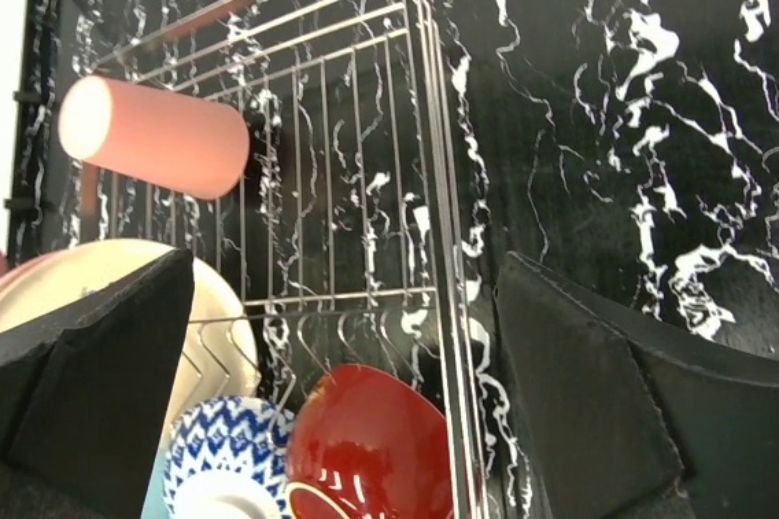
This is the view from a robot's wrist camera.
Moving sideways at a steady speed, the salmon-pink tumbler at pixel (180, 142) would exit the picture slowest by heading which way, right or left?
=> right
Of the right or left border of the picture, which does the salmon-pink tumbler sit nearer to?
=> left
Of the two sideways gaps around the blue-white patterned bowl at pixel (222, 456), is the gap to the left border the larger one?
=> no
